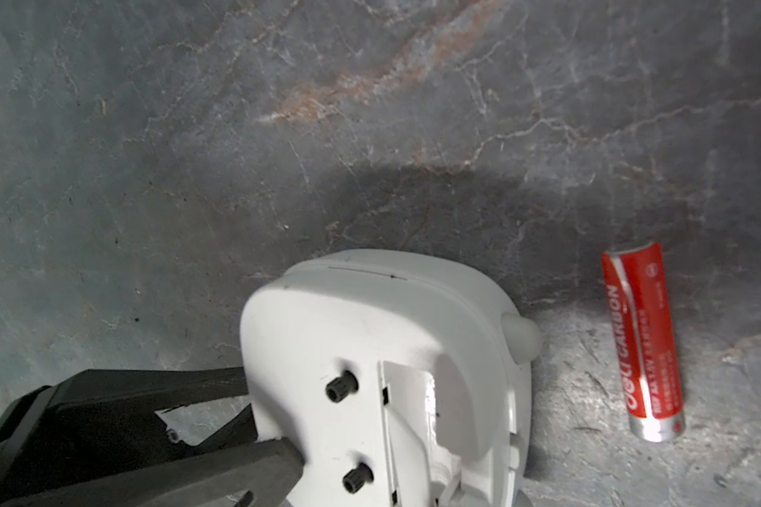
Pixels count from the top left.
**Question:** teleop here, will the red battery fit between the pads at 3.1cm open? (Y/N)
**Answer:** Y

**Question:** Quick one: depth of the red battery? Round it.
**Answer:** Approximately 10cm

